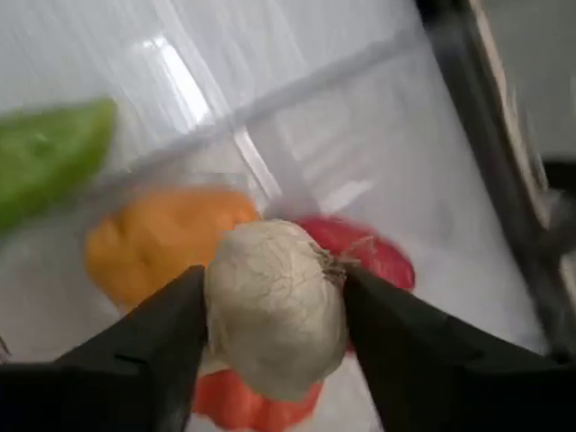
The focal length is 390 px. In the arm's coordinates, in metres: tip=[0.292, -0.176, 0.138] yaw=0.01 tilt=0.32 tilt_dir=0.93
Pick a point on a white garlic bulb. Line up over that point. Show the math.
White garlic bulb: at (273, 305)
Where the gripper would land: (274, 285)
Error right in the image ≈ -0.005 m
Error up in the image ≈ 0.000 m
Image right, in the arm's axes = (cos(yaw), sin(yaw)) = (cos(0.01), sin(0.01)) = (1.000, 0.010)
Image up, in the arm's axes = (-sin(yaw), cos(yaw)) = (-0.010, 1.000)
Move = error right · image right + error up · image up = -0.005 · (1.000, 0.010) + 0.000 · (-0.010, 1.000) = (-0.005, 0.000) m
New position = tip + move = (0.292, -0.176) + (-0.005, 0.000) = (0.287, -0.176) m
Length of the move = √((-0.005)² + 0.000²) = 0.005 m
Lined up already (within 0.02 m)? 0.005 < 0.02, so yes
